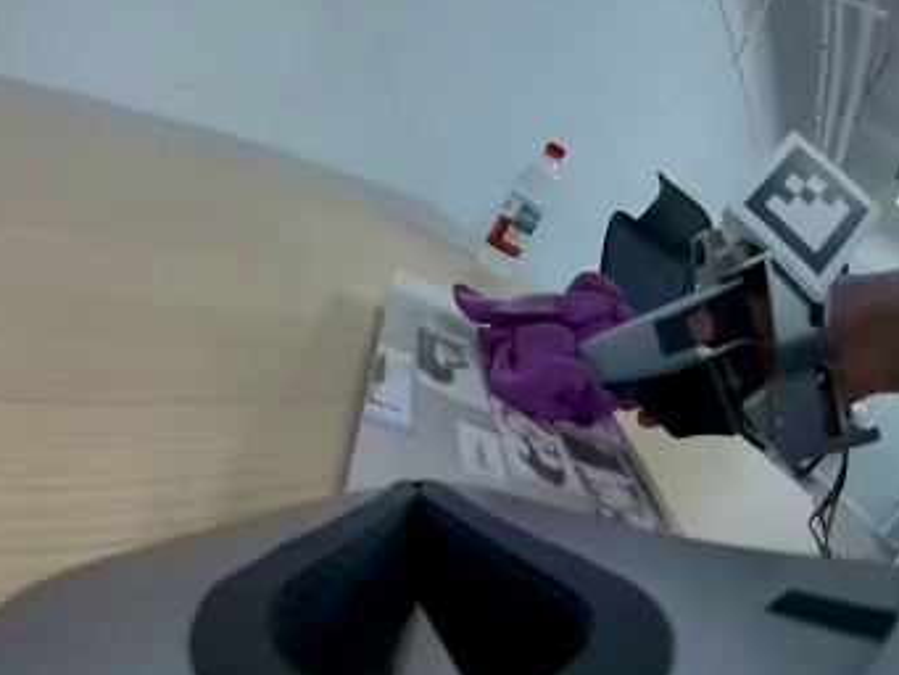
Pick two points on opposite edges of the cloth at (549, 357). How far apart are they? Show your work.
Physical size ≈ 7.1 cm
Endpoints: (543, 295), (556, 421)
Size in pixels = √((556 - 543)² + (421 - 295)²) = 127 px
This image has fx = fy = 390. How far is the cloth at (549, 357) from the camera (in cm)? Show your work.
Distance = focal length × physical size / size in pixels = 390 × 7.1 / 127 = 21.8 cm
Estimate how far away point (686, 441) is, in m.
0.38
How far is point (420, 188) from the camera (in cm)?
106.4
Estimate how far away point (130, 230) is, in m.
0.26
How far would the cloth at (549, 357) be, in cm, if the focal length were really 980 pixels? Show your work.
Distance = focal length × physical size / size in pixels = 980 × 7.1 / 127 = 54.8 cm
